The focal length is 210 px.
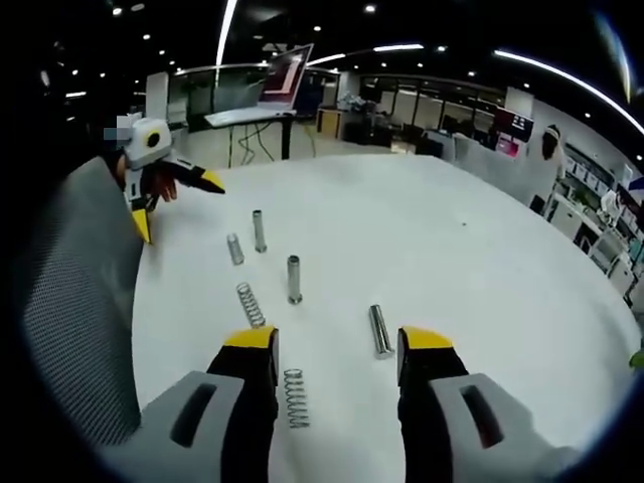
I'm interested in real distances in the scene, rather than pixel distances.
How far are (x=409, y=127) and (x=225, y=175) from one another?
4784 mm

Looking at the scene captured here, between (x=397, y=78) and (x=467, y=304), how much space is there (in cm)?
587.7

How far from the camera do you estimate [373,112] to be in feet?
14.13

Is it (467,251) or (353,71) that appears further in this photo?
(353,71)

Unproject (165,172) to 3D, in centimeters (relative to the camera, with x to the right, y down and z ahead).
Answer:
(-26.3, -10.7, 25.4)

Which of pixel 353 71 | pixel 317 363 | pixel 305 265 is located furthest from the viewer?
pixel 353 71

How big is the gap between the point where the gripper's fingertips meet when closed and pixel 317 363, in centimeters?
6.4

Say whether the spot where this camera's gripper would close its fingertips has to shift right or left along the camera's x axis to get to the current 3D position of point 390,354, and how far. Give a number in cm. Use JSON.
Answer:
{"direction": "right", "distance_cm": 5.3}

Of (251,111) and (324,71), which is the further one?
(324,71)

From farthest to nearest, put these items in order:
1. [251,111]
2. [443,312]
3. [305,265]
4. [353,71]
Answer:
[353,71] → [251,111] → [305,265] → [443,312]

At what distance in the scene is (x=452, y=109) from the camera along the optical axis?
11.759ft

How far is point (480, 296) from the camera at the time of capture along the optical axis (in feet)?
0.79

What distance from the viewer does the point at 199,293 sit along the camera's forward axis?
8.30 inches

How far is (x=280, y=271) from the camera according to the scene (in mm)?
256

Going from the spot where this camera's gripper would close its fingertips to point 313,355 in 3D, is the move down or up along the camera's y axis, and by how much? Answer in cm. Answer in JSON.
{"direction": "down", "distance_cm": 4.3}

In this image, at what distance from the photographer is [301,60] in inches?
19.68

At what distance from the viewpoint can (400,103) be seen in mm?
4316

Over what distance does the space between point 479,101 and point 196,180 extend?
5.38 m

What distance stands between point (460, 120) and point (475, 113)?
0.44 metres

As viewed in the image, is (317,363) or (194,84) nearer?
(317,363)

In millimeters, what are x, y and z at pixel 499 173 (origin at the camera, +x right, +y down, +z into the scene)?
(912, -354, 840)

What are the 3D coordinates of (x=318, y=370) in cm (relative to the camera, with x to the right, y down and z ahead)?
(-1.0, 11.4, 16.0)

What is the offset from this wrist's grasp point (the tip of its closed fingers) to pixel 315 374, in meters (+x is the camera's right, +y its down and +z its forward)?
(-0.017, 0.054, 0.031)

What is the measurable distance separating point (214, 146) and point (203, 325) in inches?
162.24

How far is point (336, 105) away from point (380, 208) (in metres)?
5.21

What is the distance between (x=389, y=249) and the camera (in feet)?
1.03

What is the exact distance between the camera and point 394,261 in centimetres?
29.1
